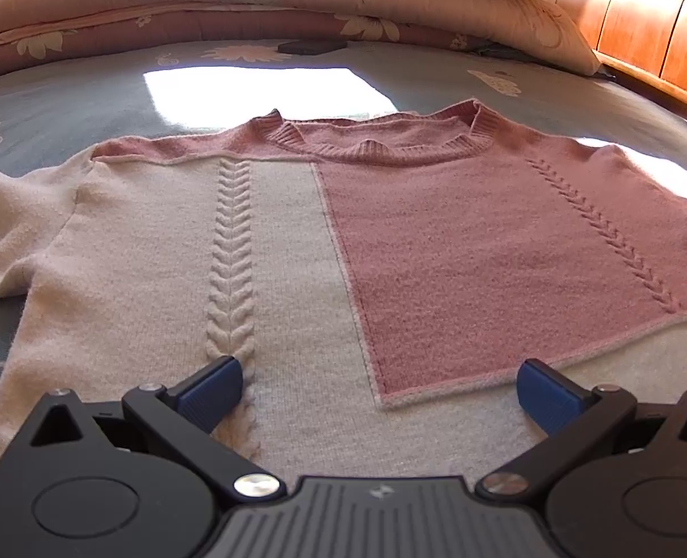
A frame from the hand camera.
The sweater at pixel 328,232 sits 0.226 meters from the camera.
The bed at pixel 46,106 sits 0.406 meters from the camera.
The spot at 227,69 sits 0.502 meters from the camera.
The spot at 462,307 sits 0.183 meters from the camera.
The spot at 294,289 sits 0.188 meters from the camera.
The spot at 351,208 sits 0.245 meters from the camera.
